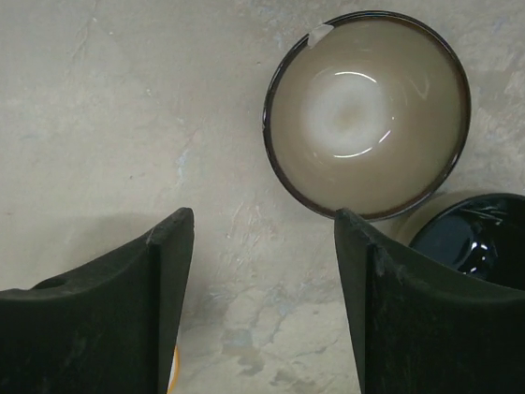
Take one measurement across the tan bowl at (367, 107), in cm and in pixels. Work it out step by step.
Real span ≈ 11.0 cm
Edge pixels: (265, 107), (469, 122)
Apparent span = √((469 - 265)² + (122 - 107)²) = 205 px
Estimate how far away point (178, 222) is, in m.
0.126
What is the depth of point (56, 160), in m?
0.245
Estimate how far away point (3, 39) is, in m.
0.225
